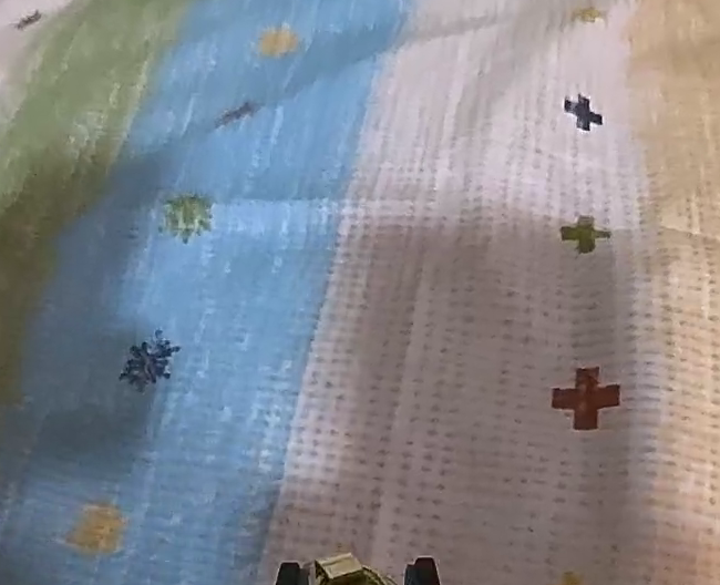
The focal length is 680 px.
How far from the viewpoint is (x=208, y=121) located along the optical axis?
0.28 metres

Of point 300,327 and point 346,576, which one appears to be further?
point 300,327

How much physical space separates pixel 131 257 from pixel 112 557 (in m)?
0.11

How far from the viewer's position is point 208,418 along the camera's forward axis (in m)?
0.21

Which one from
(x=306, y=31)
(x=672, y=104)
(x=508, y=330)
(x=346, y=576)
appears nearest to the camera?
(x=346, y=576)

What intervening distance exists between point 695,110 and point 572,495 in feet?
0.54

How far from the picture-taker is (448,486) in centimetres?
18.0

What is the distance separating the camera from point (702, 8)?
0.28 m

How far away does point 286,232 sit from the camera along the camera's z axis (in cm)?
24.0

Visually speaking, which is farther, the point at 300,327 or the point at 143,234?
the point at 143,234

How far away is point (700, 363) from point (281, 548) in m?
0.14

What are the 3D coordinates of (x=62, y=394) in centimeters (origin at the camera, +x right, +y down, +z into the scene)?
(-10.5, 3.3, 22.3)

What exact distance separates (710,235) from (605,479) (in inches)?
3.76

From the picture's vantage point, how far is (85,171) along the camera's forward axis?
28.6cm

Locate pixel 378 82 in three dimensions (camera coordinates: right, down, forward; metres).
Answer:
(0.007, -0.087, 0.272)

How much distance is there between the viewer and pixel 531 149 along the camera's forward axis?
9.38 inches

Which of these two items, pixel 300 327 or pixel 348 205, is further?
pixel 348 205

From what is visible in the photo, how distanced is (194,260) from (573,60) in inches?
6.65

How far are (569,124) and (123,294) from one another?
0.576 ft

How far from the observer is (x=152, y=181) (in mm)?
270

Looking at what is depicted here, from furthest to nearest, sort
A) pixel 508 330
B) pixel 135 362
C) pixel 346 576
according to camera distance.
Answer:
pixel 135 362
pixel 508 330
pixel 346 576

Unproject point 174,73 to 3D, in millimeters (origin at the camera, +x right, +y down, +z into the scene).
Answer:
(-88, -109, 312)

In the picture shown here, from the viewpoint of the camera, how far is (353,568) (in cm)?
12.0
